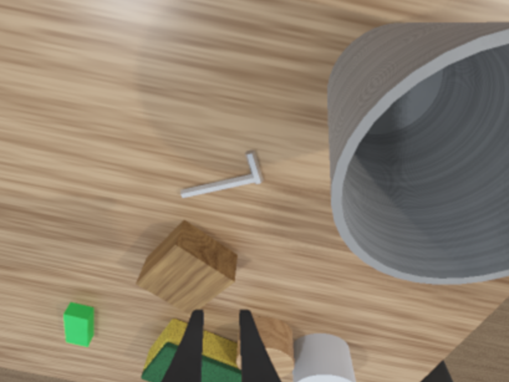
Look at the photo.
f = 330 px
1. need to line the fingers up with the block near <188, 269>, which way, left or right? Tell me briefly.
Looks like left.
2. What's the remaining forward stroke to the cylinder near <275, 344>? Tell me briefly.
About 6.0cm, forward only.
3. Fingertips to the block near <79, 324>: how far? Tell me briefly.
roughly 21.7cm
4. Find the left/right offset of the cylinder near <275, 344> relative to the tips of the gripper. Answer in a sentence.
That's 4.2cm right.
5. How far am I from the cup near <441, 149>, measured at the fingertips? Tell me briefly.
About 12.2cm straight-line.
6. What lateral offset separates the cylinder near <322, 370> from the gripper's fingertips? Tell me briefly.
Around 7.9cm right.
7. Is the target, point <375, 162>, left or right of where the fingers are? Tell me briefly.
Right, as far as I can tell.
